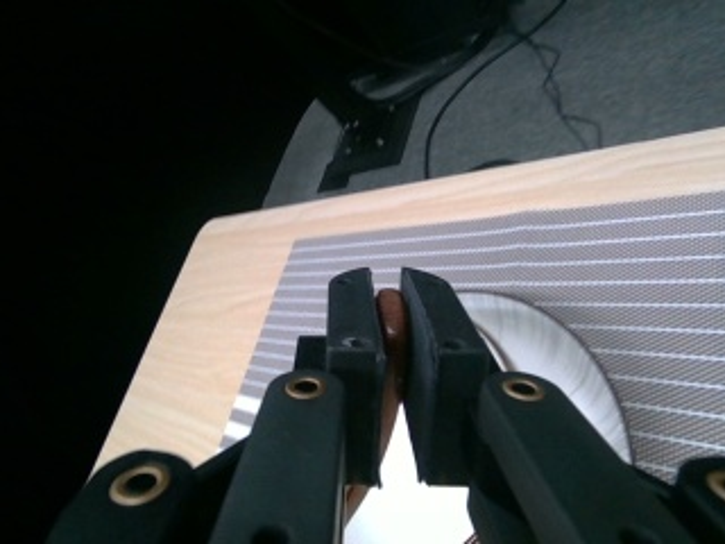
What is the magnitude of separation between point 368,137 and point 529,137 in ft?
1.776

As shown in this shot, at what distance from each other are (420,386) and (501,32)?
161.5 cm

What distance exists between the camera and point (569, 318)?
274mm

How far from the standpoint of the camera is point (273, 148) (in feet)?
4.844

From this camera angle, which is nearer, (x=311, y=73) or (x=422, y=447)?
(x=422, y=447)

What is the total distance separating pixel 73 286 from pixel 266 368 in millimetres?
795

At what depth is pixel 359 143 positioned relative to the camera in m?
1.602

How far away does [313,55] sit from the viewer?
4.560 feet

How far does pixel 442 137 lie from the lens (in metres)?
1.421

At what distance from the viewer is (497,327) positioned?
0.904 ft

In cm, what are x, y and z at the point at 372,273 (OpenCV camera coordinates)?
(0.7, 0.1, 38.4)

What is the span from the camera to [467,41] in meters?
1.527

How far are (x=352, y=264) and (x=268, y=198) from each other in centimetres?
112.2

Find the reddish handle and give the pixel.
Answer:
(390, 327)

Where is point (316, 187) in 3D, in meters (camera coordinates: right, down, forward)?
(-0.154, -0.277, 1.598)

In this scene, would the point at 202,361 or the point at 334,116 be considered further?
the point at 334,116

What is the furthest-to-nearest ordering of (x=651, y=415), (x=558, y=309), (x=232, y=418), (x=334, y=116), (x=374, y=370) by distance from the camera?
(x=334, y=116)
(x=232, y=418)
(x=558, y=309)
(x=651, y=415)
(x=374, y=370)

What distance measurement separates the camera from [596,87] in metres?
1.171
